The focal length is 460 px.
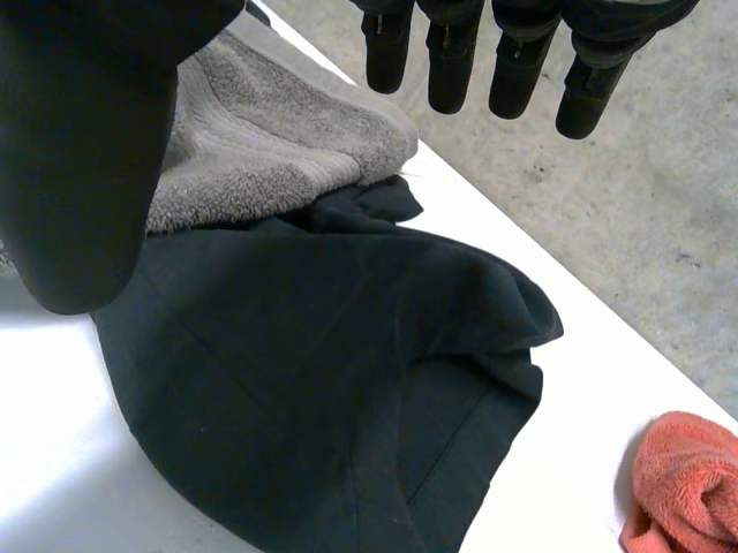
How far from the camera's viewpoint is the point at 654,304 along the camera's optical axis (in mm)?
591

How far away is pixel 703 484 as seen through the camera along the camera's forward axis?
259 millimetres

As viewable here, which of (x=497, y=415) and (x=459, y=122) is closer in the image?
(x=497, y=415)

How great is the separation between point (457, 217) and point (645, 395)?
275mm

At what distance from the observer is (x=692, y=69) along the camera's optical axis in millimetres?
505

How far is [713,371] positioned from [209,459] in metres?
0.645

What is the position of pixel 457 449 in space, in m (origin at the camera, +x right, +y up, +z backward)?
(0.053, -0.101, -0.259)

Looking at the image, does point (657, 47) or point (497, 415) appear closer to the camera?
point (497, 415)

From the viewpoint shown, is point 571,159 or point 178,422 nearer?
point 178,422

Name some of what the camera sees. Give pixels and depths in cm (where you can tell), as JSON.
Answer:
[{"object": "orange towel", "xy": [686, 485], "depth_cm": 26.1}, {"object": "grey towel", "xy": [266, 143]}, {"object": "navy cloth", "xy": [336, 381]}]

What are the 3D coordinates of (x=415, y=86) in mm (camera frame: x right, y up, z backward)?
(75, 274, -668)

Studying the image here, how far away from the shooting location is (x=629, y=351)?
519 millimetres

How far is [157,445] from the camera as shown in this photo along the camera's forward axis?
0.608ft

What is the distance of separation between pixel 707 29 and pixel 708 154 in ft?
0.441

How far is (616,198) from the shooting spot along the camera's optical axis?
0.579 metres

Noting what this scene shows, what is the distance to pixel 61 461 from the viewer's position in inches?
6.66

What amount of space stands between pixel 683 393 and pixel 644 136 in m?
0.312

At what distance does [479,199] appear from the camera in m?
0.636
